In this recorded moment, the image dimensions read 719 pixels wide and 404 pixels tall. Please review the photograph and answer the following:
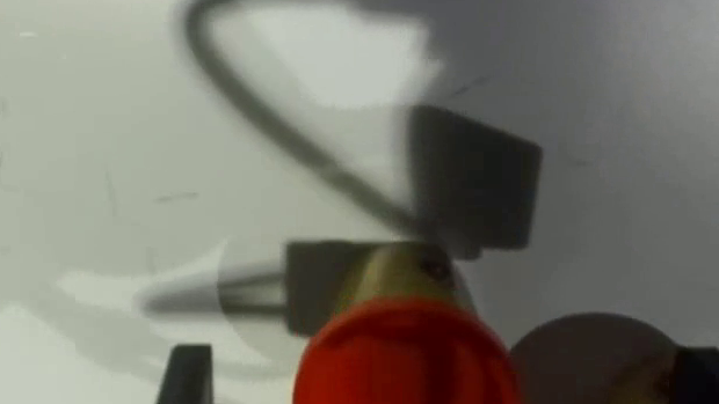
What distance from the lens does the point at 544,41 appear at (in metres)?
0.216

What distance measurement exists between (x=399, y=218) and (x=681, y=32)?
0.082 m

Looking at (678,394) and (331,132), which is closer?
(678,394)

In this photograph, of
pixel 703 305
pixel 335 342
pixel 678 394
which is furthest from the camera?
pixel 703 305

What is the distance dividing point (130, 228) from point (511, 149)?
10.7 cm

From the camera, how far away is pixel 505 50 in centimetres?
21.7

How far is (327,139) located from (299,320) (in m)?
0.055

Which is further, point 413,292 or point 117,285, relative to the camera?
point 117,285

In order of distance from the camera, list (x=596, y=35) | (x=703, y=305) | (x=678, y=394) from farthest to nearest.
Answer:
(x=703, y=305) → (x=596, y=35) → (x=678, y=394)

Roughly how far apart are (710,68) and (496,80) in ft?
0.165

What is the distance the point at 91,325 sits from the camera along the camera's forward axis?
0.249m

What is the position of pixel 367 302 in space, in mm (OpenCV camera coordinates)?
(1, 23, 190)

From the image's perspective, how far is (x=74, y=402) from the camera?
0.847 feet

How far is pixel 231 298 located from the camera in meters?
0.244

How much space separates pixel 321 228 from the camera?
0.235m

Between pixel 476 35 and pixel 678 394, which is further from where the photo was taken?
pixel 476 35

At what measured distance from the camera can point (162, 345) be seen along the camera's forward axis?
25.0 cm

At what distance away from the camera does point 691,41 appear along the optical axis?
21.5 centimetres

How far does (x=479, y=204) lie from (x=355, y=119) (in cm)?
4.0

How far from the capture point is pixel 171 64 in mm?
221

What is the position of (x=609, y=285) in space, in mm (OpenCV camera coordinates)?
(67, 23, 237)

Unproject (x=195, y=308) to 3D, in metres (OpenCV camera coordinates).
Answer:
(-0.048, 0.031, 0.245)

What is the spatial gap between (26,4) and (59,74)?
0.064 feet
